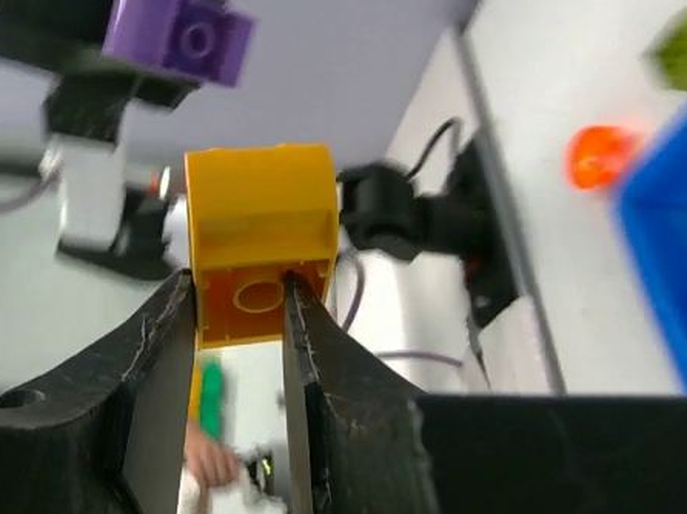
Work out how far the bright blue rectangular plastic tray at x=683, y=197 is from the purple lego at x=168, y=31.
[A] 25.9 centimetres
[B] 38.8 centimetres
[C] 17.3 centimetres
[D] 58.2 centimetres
A
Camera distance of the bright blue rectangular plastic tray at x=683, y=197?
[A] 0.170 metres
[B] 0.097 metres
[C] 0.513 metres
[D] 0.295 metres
D
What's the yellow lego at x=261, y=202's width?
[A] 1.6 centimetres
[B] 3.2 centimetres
B
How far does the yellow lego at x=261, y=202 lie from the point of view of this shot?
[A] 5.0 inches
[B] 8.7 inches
A
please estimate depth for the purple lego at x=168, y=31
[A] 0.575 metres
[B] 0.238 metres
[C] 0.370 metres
B
